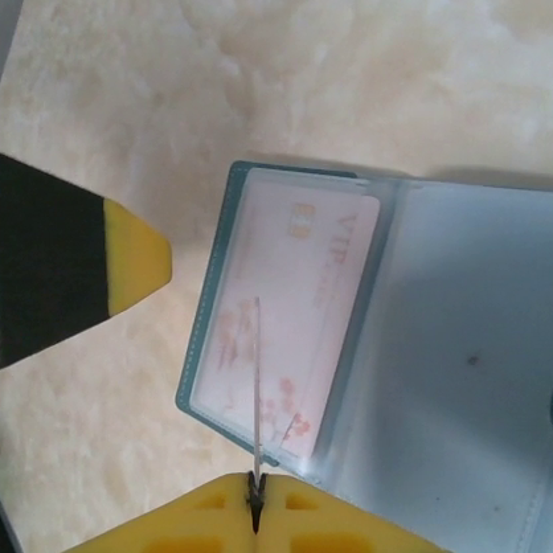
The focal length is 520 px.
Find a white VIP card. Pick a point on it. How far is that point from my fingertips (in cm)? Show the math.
Where the fingertips would meet: pixel (259, 503), depth: about 9.3 cm
White VIP card: pixel (300, 238), depth: about 18.0 cm
Ahead = object depth - fingertip depth = 18.0 - 9.3 = 8.7 cm
Right of the fingertips: about 1.5 cm
Down from the fingertips: about -5.9 cm
Straight-line distance = sqrt(ahead^2 + right^2 + down^2) = sqrt(8.7^2 + 1.5^2 + (-5.9)^2) = 10.6 cm
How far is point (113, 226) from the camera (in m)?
0.156
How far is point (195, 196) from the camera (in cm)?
23.6
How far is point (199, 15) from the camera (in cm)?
24.9
